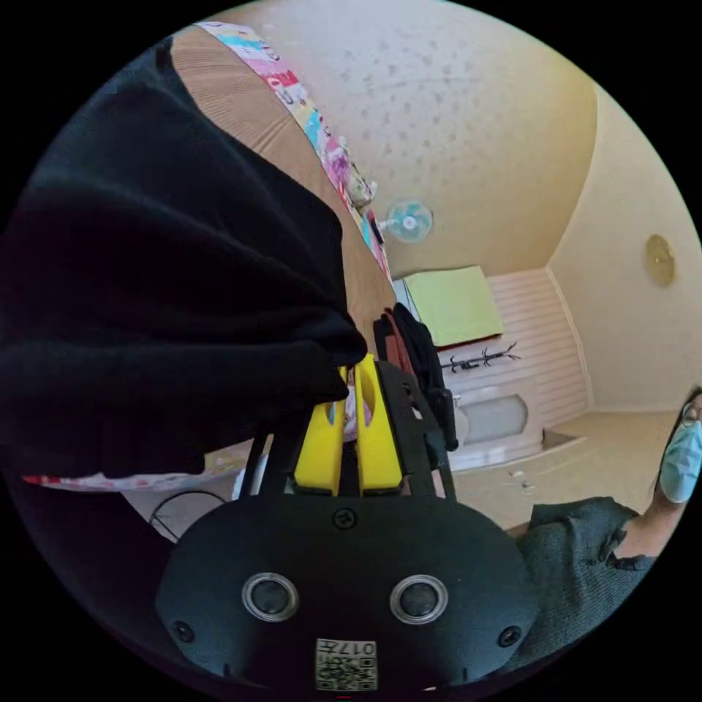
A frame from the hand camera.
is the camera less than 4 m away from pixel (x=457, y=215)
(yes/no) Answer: Yes
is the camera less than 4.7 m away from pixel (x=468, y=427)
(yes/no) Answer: Yes
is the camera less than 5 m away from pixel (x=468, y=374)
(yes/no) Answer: Yes
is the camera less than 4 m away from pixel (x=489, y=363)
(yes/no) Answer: Yes
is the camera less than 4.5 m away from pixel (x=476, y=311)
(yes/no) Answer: Yes
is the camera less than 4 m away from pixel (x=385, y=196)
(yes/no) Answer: Yes
